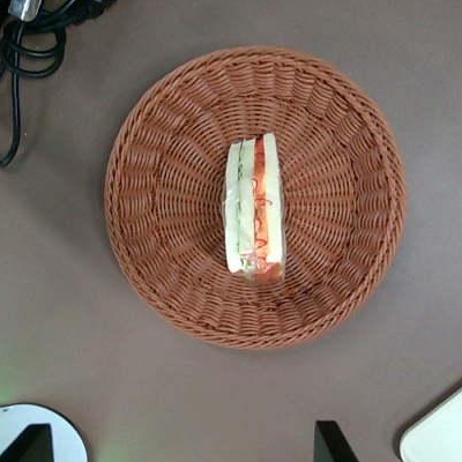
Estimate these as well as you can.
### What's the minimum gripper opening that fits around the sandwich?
approximately 2.1 in

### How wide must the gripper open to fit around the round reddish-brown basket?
approximately 11.4 in

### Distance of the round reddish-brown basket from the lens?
approximately 18.8 in

